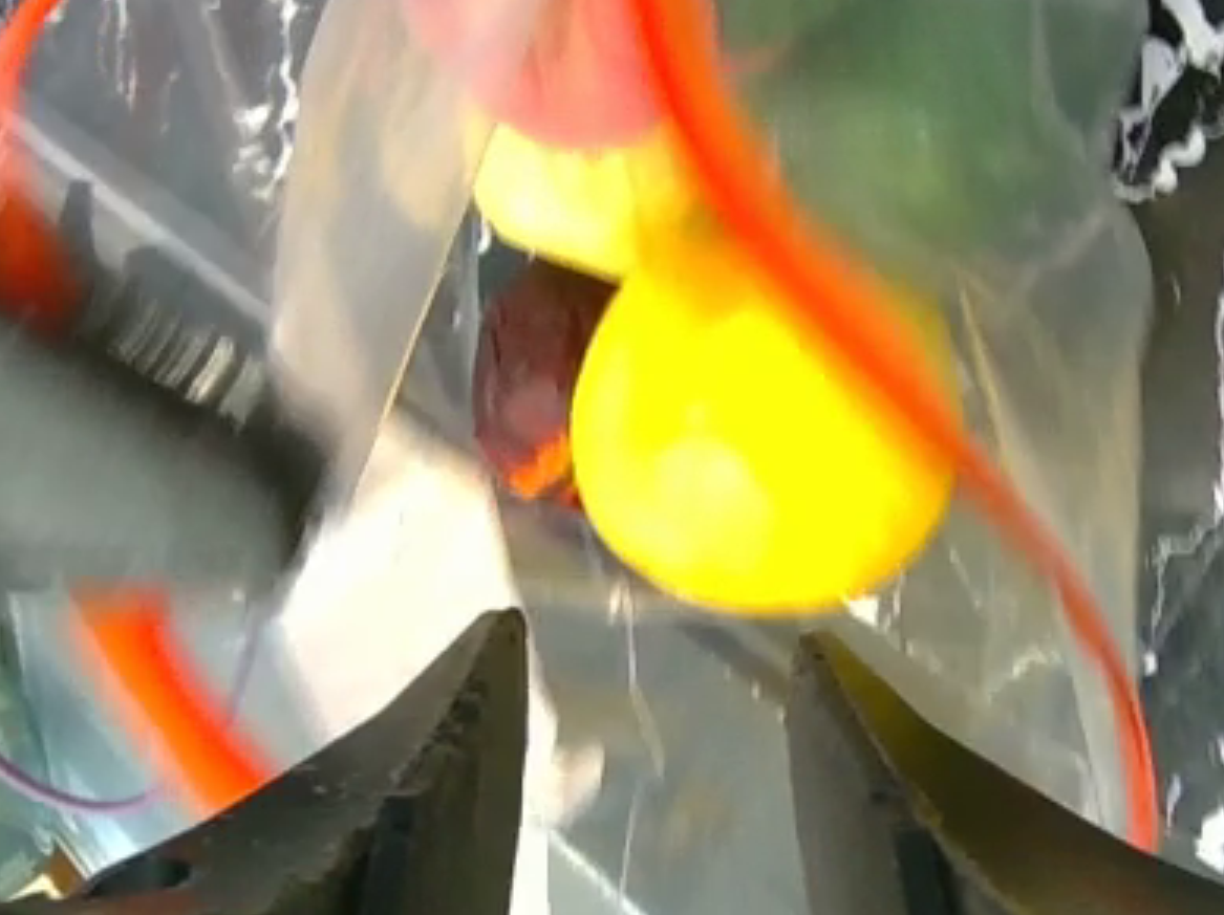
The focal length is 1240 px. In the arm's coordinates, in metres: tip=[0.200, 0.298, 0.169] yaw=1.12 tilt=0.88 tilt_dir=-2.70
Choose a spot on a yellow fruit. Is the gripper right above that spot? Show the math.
Yellow fruit: at (756, 488)
Where the gripper would land: (1177, 380)
Error right in the image ≈ -0.040 m
Error up in the image ≈ -0.009 m
Image right, in the arm's axes = (cos(yaw), sin(yaw)) = (cos(1.12), sin(1.12)) = (0.436, 0.900)
Image up, in the arm's axes = (-sin(yaw), cos(yaw)) = (-0.900, 0.436)
Move = error right × image right + error up × image up = -0.040 × (0.436, 0.900) + (-0.009) × (-0.900, 0.436) = (-0.009, -0.040) m
Target = tip + move = (0.200, 0.298) + (-0.009, -0.040) = (0.191, 0.258) m
Distance to move = √((-0.009)² + (-0.040)²) = 0.041 m
Lined up (within 0.02 m)? 0.041 ≥ 0.02, so no
